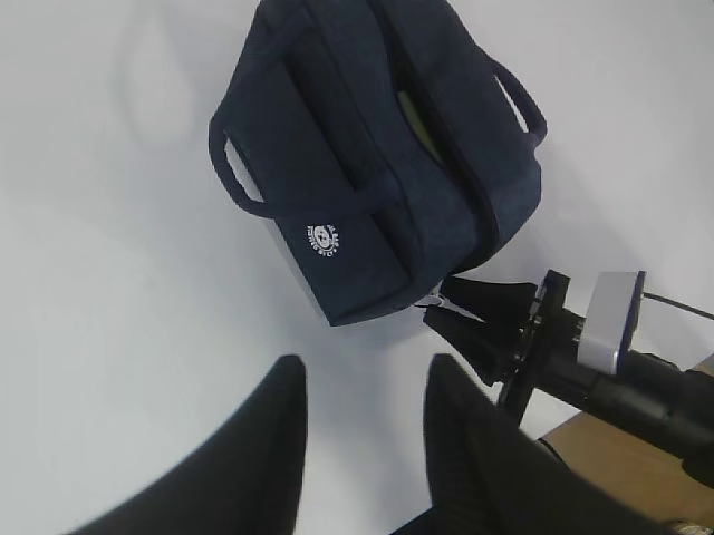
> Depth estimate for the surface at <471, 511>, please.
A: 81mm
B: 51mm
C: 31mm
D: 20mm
A
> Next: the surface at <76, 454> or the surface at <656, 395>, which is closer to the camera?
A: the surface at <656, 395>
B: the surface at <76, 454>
A
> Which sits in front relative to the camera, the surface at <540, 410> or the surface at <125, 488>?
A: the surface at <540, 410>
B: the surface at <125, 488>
B
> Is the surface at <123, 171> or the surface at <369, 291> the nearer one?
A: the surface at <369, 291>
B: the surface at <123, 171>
A
